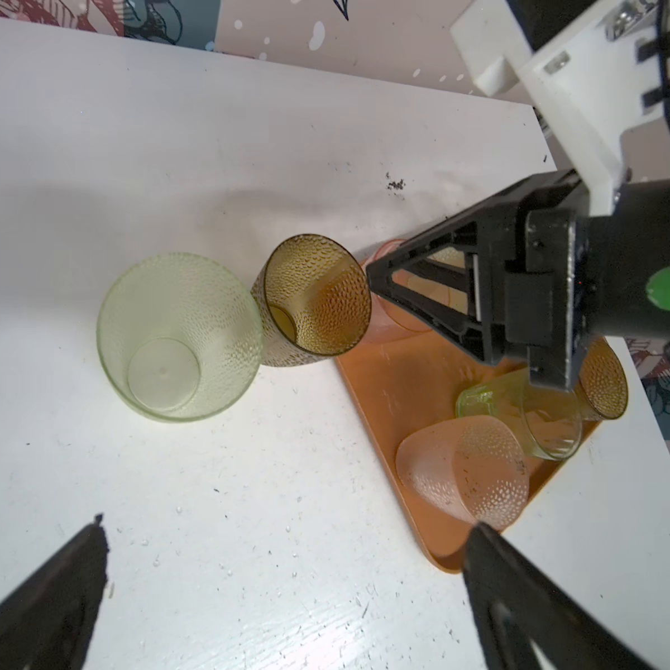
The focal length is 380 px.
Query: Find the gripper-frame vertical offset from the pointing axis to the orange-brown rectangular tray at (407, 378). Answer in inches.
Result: Move the gripper 4.6 in down.
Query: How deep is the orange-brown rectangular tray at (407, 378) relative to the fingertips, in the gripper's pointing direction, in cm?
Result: 24.2 cm in the pointing direction.
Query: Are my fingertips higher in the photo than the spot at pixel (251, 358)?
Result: No.
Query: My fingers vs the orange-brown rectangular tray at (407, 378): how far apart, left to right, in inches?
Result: Should be 4.8 in right.
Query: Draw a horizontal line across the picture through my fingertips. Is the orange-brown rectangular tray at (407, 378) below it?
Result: No.
